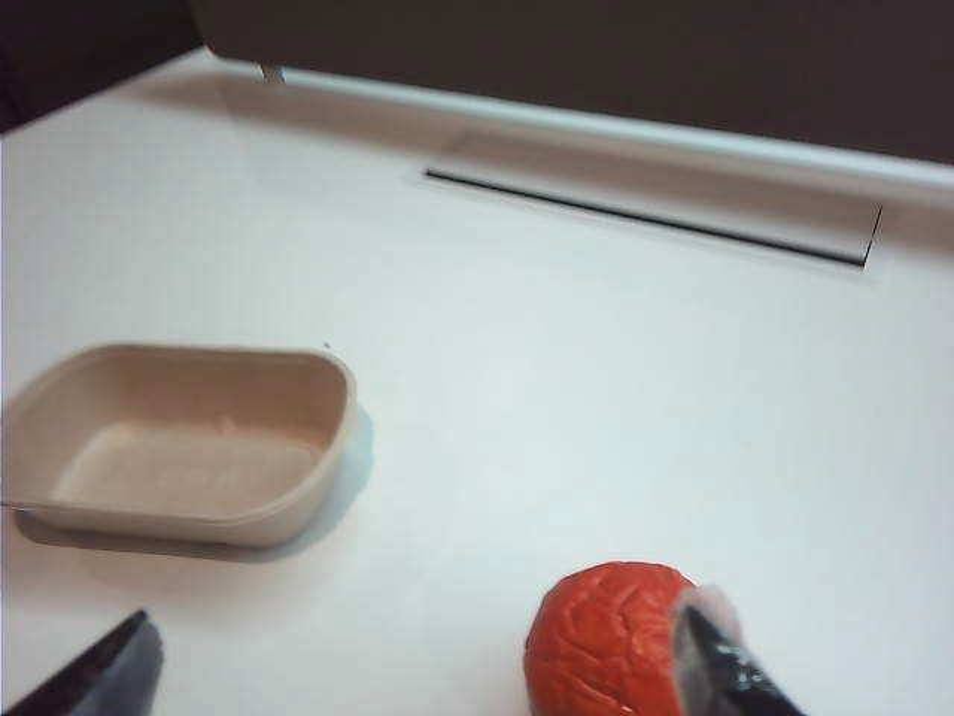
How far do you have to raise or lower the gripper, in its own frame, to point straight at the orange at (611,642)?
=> down: 4.3 inches
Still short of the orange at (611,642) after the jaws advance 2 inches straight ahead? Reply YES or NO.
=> YES
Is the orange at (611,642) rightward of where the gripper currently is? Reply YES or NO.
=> YES
